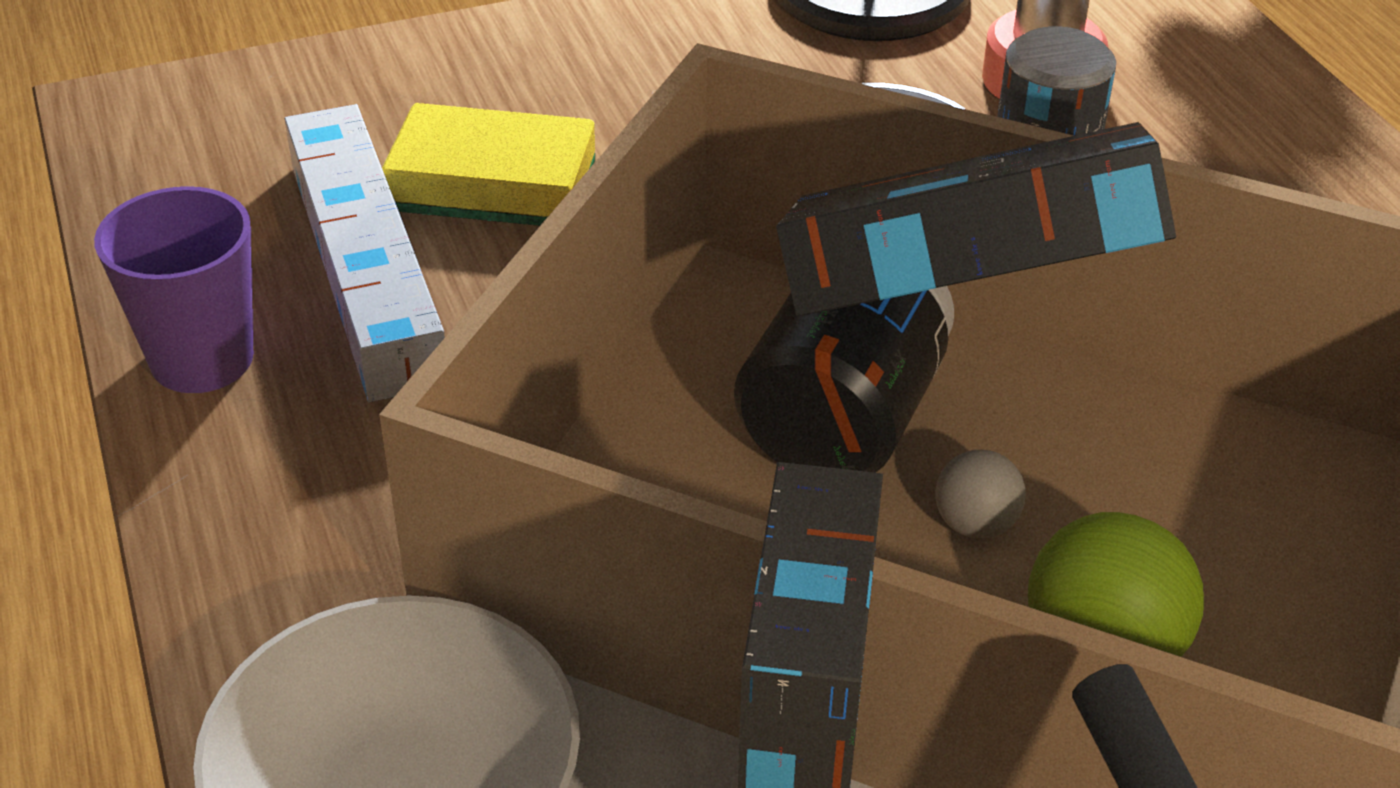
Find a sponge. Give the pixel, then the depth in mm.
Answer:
[487,163], 1001 mm

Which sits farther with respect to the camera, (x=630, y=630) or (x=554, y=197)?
(x=554, y=197)

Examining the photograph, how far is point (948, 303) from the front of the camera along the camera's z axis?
2.862 feet

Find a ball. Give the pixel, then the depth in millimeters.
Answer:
[980, 494], 804 millimeters

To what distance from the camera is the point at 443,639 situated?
0.76m

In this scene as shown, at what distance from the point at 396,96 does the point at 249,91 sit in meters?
0.09

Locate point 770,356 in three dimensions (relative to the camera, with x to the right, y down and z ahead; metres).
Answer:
(0.031, -0.017, 0.817)

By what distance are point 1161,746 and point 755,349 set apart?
309 mm

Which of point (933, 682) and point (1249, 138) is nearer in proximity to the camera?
point (933, 682)

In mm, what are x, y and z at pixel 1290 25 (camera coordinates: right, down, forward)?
(761, -475, 2375)

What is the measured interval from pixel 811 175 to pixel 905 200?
0.19 metres

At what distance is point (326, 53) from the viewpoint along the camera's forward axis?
1.13 m

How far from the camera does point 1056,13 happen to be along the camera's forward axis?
1058 mm

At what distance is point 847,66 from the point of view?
112.7 cm

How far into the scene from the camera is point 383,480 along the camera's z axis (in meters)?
0.86

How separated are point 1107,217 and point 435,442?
0.28 meters

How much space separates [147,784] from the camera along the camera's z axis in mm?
1490

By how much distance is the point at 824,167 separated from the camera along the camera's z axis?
92.2 centimetres
